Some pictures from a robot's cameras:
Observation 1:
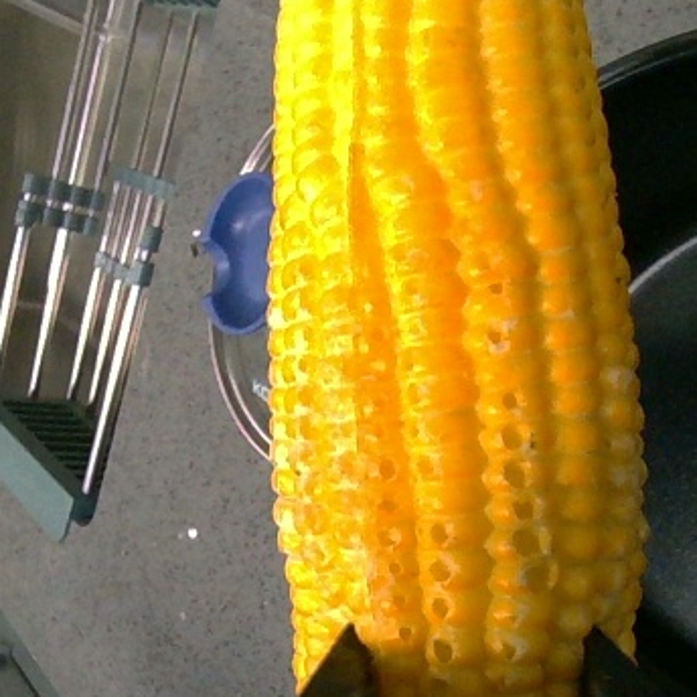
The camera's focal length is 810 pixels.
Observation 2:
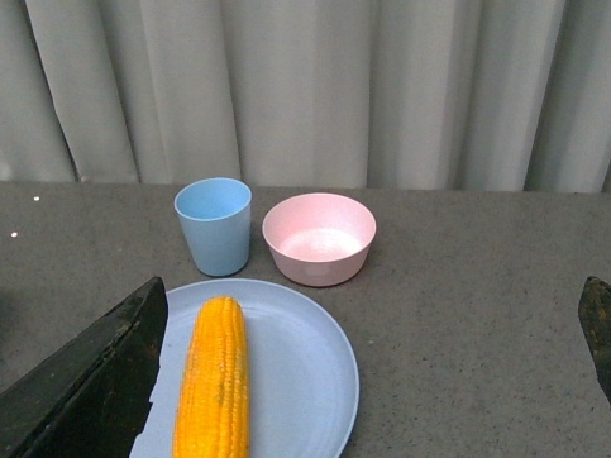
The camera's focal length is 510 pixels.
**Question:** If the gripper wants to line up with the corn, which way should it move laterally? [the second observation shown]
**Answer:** left

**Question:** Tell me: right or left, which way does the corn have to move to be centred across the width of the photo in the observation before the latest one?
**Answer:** left

